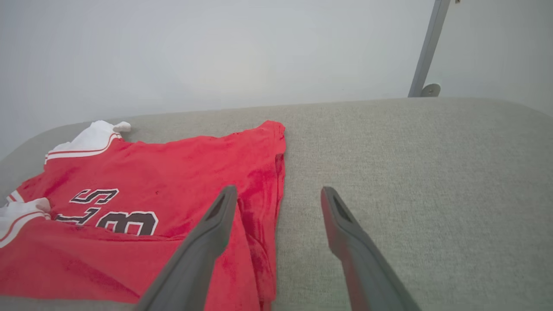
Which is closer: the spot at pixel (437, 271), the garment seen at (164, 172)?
the spot at pixel (437, 271)
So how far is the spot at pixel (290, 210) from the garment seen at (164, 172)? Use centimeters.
18 cm
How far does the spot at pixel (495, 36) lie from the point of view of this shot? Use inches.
17 in
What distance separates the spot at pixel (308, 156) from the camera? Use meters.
0.27 m
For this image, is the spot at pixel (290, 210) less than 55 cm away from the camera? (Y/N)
Y
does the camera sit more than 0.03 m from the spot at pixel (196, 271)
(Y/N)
Y
